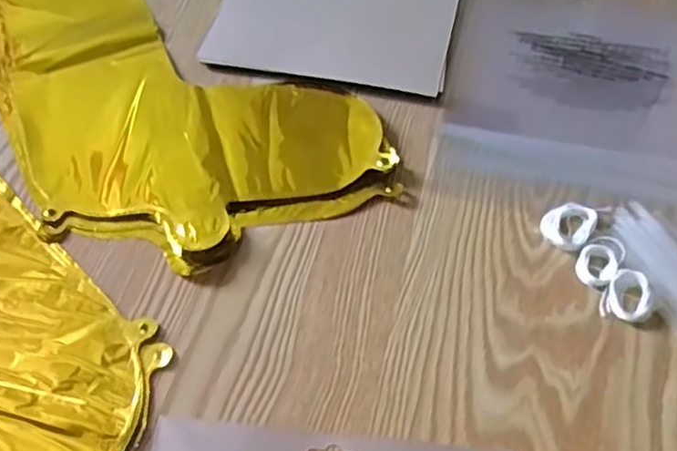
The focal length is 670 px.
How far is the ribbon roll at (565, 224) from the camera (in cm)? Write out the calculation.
Edge pixels: (539, 225), (598, 225)
Real size ≈ 3.8 cm
Size in the image = 598 − 539 = 59 px
Distance from the camera = focal length × real size / size in the image = 670 × 3.8 / 59 = 43.2 cm
